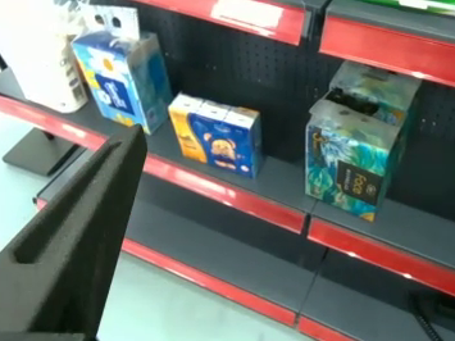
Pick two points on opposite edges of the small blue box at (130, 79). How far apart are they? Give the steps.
True size: about 15.3 cm
Edges: (91, 91), (164, 70)
Apparent size = sqrt((164 - 91)^2 + (91 - 70)^2) = 76 px
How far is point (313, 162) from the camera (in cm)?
68.2
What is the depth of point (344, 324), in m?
0.955
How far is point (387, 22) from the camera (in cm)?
42.6
